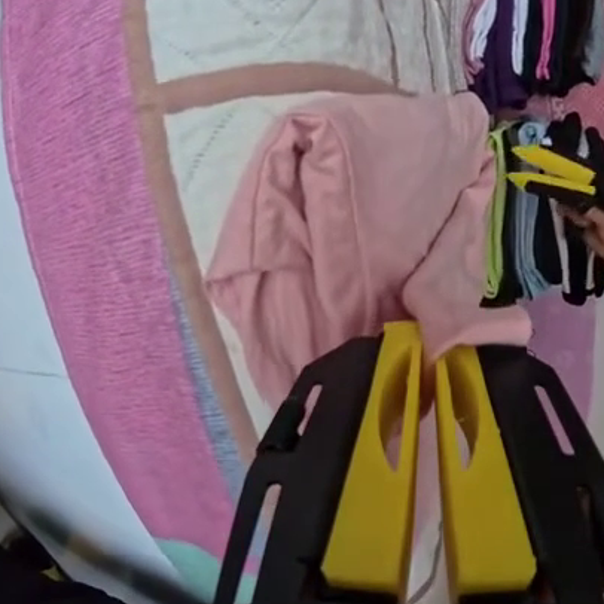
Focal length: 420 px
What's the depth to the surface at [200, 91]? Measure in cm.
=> 18.6 cm
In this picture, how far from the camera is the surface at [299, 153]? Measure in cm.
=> 19.0 cm
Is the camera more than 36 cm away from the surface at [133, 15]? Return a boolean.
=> false
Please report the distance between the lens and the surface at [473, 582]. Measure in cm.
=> 5.4 cm
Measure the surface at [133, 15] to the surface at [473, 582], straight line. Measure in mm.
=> 239 mm
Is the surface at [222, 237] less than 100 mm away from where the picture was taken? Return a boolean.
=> false
